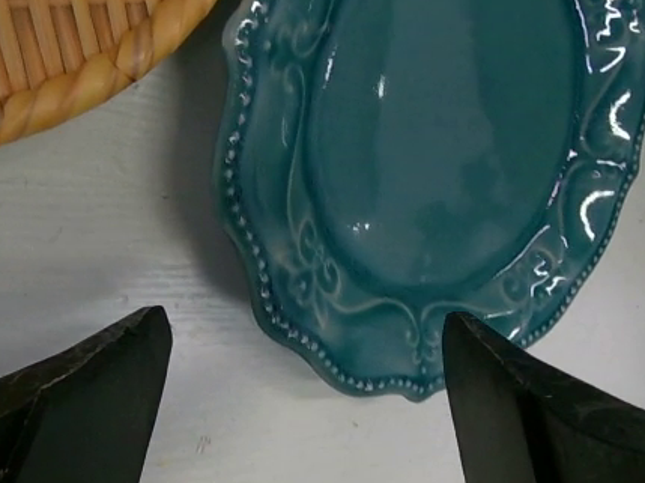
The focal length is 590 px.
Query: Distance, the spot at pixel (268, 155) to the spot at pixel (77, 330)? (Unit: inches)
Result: 2.8in
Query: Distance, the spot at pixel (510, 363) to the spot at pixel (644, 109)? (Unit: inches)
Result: 7.8in
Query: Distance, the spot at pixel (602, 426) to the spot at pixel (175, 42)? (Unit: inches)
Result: 4.5in
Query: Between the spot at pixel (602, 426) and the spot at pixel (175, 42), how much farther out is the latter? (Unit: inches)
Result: 2.3in
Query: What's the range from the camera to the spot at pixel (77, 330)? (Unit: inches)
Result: 6.3in
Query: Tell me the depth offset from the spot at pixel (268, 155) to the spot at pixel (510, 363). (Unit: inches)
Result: -2.2in
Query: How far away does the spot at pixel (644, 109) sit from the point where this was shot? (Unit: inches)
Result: 10.0in
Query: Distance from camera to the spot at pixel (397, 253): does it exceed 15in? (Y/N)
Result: N
